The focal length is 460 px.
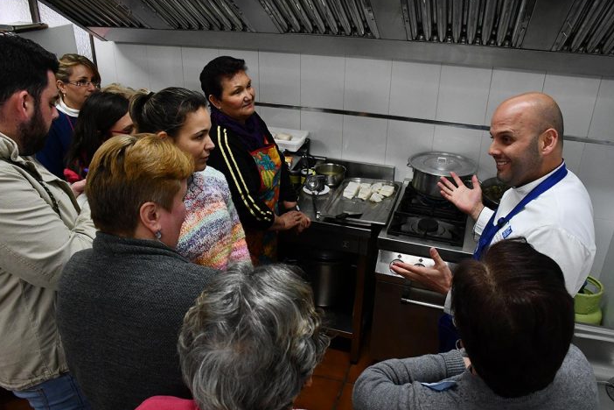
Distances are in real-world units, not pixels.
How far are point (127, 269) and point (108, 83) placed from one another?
2.44m

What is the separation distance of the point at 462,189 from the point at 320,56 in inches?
42.0

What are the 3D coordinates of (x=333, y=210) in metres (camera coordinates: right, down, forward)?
(0.14, 0.03, 2.36)

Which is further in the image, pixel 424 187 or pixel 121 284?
pixel 424 187

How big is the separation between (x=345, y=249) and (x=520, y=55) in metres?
1.22

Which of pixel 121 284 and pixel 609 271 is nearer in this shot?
pixel 121 284

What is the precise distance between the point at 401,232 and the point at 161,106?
1214mm

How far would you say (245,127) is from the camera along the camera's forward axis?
198 cm

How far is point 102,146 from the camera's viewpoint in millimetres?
997

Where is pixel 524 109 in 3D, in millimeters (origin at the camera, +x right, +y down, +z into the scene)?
(725, -319, 1552)

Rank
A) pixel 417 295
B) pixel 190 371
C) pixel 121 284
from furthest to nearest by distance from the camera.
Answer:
1. pixel 417 295
2. pixel 121 284
3. pixel 190 371

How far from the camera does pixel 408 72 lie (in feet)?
8.00

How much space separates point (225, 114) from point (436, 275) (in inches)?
41.8

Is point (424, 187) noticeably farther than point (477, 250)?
Yes

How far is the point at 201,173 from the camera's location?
1449 millimetres

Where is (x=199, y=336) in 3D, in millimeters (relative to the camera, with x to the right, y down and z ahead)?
(-174, 214, 754)

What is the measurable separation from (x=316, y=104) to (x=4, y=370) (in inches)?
76.7

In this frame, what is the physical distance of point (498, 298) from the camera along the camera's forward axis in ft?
2.52

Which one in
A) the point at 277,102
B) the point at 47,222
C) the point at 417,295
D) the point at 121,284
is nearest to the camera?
the point at 121,284

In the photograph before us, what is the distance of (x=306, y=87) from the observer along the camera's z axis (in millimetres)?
2646

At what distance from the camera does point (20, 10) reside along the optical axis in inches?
124

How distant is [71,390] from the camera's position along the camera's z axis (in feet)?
4.39

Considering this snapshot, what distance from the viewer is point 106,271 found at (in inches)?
37.1
